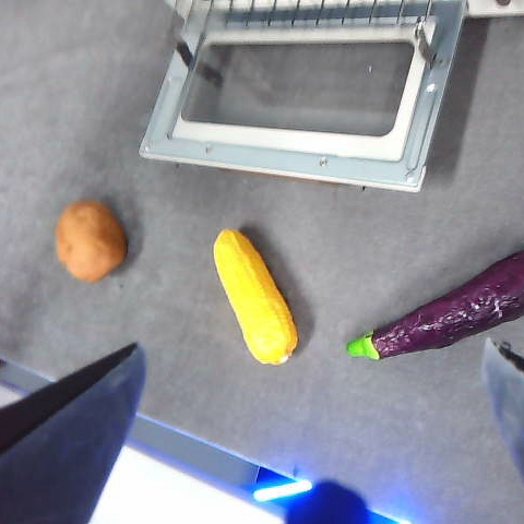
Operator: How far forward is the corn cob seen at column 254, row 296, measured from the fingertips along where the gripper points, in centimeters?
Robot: 26.3
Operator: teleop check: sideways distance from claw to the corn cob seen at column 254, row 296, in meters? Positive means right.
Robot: -0.055
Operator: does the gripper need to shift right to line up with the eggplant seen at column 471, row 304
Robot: yep
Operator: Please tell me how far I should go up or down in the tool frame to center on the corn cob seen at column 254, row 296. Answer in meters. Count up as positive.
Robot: -0.107
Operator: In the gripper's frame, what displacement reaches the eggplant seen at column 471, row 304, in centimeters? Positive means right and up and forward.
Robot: 10.9, -8.6, 20.5
